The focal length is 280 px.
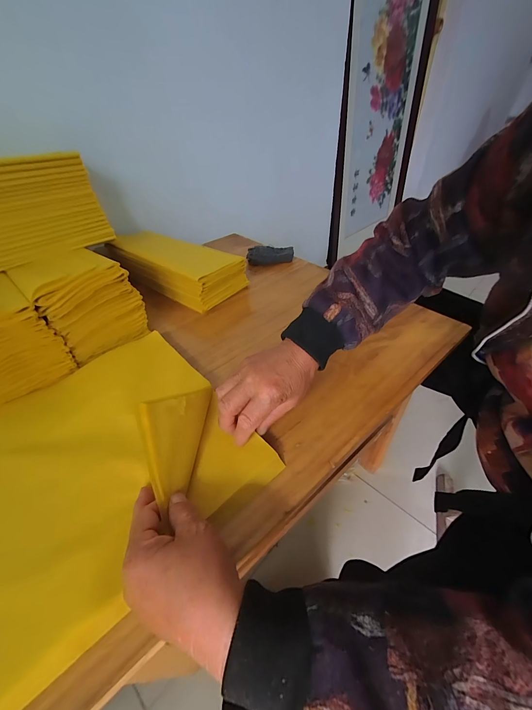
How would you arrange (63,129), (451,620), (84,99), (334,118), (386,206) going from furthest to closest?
(386,206) > (334,118) > (63,129) > (84,99) > (451,620)

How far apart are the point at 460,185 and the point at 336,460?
291 millimetres

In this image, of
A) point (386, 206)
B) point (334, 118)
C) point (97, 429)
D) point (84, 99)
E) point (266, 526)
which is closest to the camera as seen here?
point (266, 526)

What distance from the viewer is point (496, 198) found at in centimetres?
22.0

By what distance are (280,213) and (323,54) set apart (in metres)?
0.46

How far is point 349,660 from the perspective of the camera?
15.4 centimetres

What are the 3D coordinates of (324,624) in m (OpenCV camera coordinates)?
(0.035, 0.159, 0.167)

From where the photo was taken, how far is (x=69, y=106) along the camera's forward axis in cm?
39.1

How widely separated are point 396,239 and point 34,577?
464mm

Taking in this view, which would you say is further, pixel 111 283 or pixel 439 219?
pixel 111 283

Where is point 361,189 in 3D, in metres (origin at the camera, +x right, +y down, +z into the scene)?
(0.478, -0.824, 1.410)

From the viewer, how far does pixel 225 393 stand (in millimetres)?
307

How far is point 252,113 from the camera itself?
0.72m

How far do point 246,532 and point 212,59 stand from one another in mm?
724

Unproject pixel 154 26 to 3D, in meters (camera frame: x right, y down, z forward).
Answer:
(-0.123, -0.361, 0.311)

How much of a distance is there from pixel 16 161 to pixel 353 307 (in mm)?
527

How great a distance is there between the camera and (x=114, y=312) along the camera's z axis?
1.408 ft

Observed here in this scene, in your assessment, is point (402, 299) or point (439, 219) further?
point (402, 299)

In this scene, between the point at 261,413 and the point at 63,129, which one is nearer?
the point at 261,413

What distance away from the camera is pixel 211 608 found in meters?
0.17

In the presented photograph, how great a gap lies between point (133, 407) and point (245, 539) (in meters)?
0.21

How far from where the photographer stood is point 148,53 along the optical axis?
0.36m

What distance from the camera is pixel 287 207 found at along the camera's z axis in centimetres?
116.1
